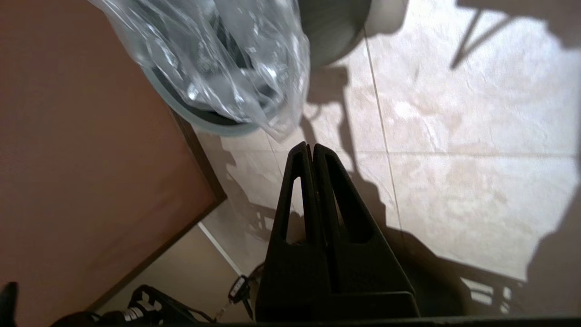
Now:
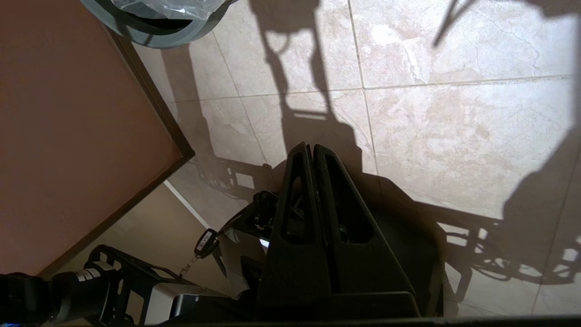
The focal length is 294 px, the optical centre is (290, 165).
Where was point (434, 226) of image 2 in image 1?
[457, 282]
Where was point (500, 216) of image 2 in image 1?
[523, 277]
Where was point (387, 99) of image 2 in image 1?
[409, 163]
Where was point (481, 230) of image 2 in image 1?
[505, 289]
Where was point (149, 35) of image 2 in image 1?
[212, 123]
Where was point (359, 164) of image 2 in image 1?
[383, 218]
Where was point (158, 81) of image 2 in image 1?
[199, 133]
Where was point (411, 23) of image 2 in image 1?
[430, 102]
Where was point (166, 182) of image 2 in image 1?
[200, 224]
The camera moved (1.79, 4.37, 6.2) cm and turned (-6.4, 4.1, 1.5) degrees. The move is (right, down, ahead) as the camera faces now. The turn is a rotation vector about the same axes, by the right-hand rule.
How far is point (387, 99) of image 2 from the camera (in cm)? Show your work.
Same point in image 1: (409, 163)
Lens distortion: small
Corrected for the turn = (409, 163) rotated by (6.4, -4.1, -1.5) degrees = (385, 128)
Disparity in y = 128 - 99 = 29 px
Pixels from centre = 128 - 165 = -37 px
Depth = (focal length · move down - pixels from centre · move ahead) / disparity = (294 · 4.37 - (-37) · 6.2) / 29 = (1284.78 - (-229.4)) / 29 = 1514.18 / 29 = 52.2 cm
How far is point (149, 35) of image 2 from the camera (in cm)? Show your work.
Same point in image 1: (212, 123)
Lens distortion: small
Corrected for the turn = (212, 123) rotated by (6.4, -4.1, -1.5) degrees = (185, 90)
Disparity in y = 90 - 35 = 55 px
Pixels from centre = 90 - 165 = -75 px
Depth = (focal length · move down - pixels from centre · move ahead) / disparity = (294 · 4.37 - (-75) · 6.2) / 55 = (1284.78 - (-465)) / 55 = 1749.78 / 55 = 31.8 cm
